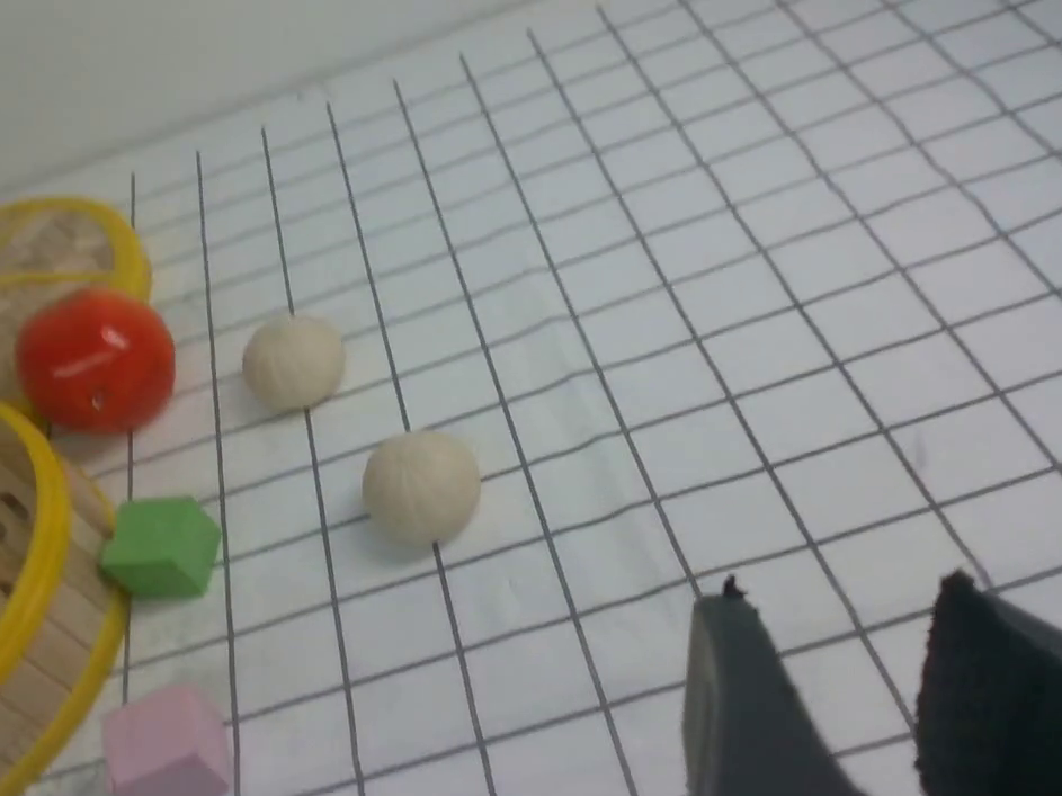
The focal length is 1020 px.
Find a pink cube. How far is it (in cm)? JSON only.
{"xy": [167, 744], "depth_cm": 37.9}
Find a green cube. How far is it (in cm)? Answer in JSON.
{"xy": [157, 559], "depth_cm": 44.0}
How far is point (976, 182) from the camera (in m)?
0.481
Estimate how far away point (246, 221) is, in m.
0.638
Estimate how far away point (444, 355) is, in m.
0.516
